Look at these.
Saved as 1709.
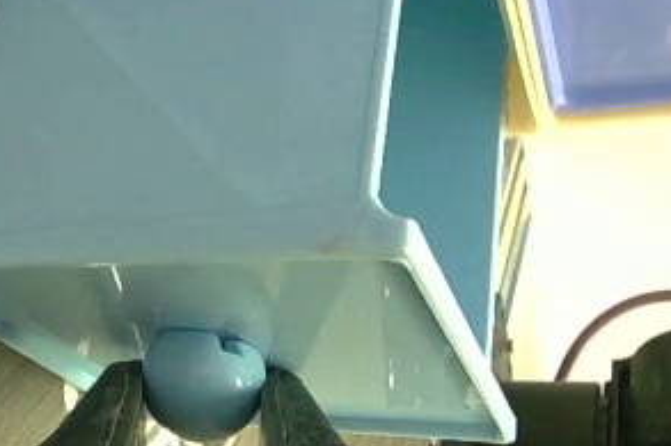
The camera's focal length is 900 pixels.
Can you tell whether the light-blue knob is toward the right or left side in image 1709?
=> left
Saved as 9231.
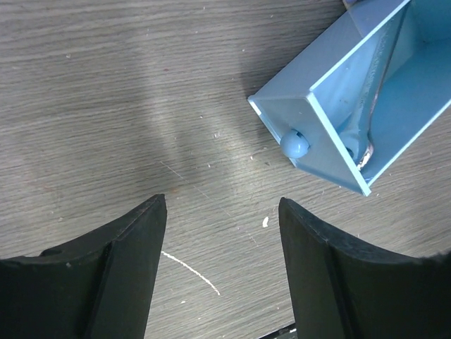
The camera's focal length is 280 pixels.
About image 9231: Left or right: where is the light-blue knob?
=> right
